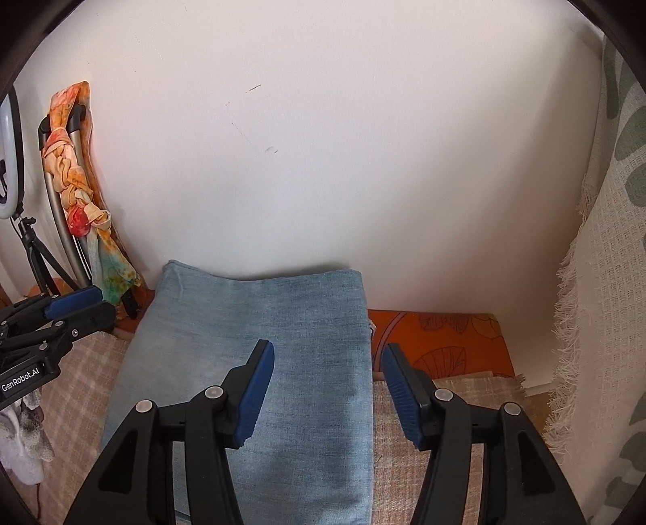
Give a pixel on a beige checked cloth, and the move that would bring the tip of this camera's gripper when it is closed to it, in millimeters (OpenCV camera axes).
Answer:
(400,464), offset (60, 115, 27)

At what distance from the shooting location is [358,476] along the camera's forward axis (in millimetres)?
123

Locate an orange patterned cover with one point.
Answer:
(436,343)

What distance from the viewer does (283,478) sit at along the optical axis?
126 millimetres

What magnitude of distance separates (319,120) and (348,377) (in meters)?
0.192

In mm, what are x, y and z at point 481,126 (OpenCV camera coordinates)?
(121, -118, 138)

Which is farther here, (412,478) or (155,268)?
(155,268)

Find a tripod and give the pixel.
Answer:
[12, 170]

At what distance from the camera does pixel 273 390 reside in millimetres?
178

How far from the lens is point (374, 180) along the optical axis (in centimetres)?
18.5

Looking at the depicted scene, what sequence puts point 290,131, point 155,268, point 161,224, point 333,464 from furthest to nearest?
point 155,268 → point 161,224 → point 290,131 → point 333,464

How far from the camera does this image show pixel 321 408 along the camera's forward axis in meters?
0.162

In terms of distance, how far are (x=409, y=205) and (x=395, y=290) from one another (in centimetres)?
9.9

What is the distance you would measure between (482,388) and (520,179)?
20.4 centimetres

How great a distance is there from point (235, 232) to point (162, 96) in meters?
0.157

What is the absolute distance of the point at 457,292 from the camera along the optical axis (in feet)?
0.835

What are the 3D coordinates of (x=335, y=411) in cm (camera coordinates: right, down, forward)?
(0.7, 9.3, 15.8)

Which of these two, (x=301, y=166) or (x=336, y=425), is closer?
(x=336, y=425)

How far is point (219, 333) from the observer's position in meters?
0.217

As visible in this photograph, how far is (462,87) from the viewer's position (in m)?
0.121
